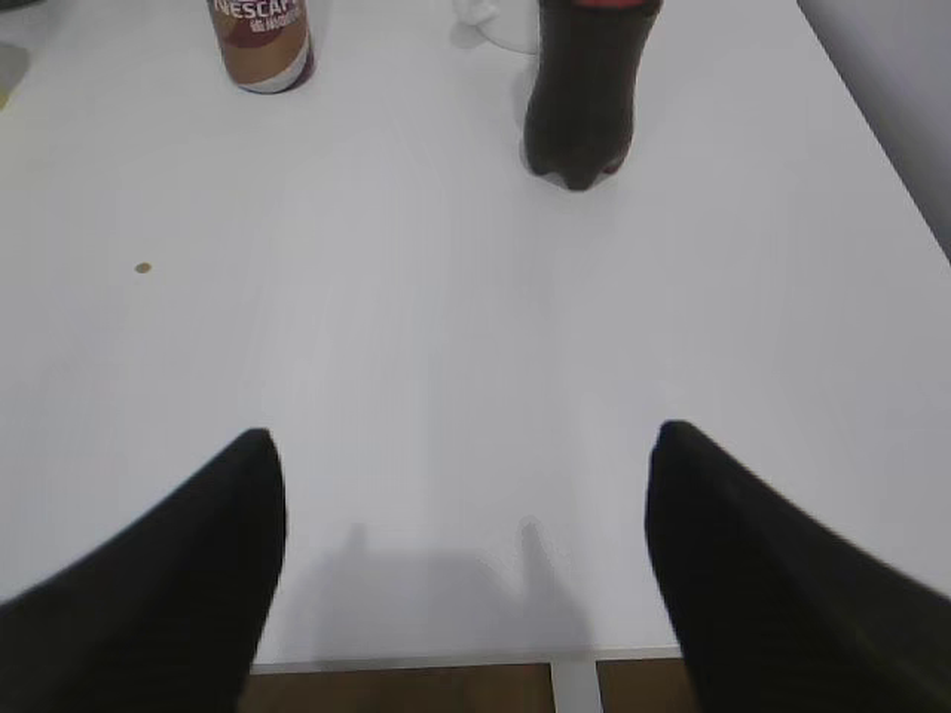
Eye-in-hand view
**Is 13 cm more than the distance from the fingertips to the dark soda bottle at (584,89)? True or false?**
false

